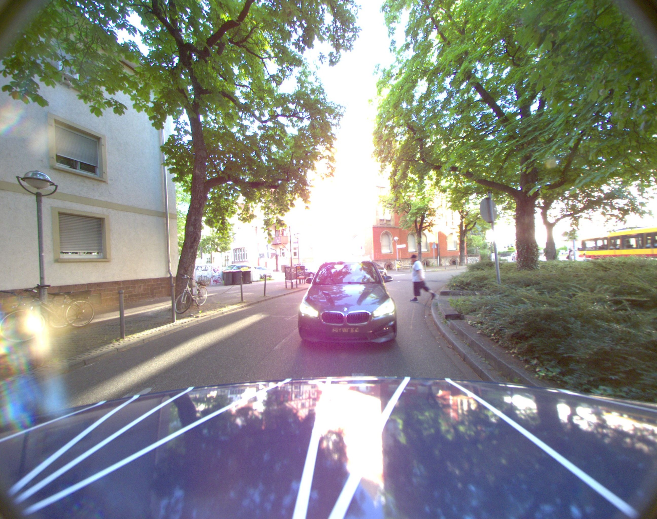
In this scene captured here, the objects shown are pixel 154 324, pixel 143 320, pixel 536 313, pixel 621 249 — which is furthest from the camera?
pixel 621 249

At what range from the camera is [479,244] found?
125ft

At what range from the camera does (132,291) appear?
30.9ft

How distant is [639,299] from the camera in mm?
2780

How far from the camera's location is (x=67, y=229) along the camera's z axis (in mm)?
7838

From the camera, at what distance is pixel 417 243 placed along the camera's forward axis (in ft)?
99.1

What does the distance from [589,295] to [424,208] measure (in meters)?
22.7

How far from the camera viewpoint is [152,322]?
6719 mm

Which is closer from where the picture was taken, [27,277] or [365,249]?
[27,277]

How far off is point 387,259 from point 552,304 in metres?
24.1

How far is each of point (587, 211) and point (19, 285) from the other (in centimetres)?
2655

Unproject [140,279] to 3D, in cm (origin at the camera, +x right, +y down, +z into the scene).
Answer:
(-804, 74, 978)

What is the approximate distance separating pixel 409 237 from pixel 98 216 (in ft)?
93.9

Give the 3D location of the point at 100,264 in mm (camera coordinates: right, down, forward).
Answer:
(-8441, 82, 8490)

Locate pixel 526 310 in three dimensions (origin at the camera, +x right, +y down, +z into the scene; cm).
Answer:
(260, 64, 305)

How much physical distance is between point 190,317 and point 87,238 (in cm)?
520

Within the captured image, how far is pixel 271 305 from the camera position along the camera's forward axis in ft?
30.5

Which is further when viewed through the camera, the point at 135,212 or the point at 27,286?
the point at 135,212

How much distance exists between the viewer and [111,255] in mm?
8900

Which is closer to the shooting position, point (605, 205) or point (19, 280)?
point (19, 280)

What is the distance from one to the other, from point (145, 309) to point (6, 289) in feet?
10.7

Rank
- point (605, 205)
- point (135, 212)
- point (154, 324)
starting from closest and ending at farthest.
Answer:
point (154, 324)
point (135, 212)
point (605, 205)

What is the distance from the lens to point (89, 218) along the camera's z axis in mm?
8277
